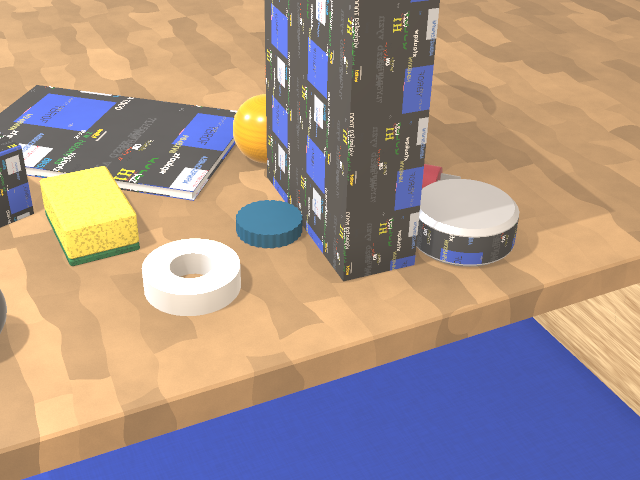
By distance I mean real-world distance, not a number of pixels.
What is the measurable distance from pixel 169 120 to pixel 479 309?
1.263 ft

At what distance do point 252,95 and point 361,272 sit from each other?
1.135ft

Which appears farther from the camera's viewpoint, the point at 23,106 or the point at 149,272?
the point at 23,106

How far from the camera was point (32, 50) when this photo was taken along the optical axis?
1040 millimetres

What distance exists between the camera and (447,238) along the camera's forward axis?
2.209ft

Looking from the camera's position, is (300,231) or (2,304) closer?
(2,304)

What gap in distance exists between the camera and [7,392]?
56.2 centimetres

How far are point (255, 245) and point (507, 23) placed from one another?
60.6cm

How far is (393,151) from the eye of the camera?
62.1 cm

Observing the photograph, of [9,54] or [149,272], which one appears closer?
[149,272]

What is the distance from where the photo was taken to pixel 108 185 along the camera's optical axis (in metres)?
0.713

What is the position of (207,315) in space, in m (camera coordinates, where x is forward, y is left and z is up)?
(0.631, 0.080, -0.054)

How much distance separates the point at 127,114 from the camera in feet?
2.886

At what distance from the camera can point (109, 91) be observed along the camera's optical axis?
948 mm

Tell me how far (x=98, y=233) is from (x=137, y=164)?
0.450 feet

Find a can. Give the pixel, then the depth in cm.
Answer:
[466,222], 67.6 cm

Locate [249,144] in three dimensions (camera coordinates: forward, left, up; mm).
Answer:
(789, 63, 85)

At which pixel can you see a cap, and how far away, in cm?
(269, 224), 70.9 cm

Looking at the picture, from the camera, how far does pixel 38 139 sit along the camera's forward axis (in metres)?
0.831
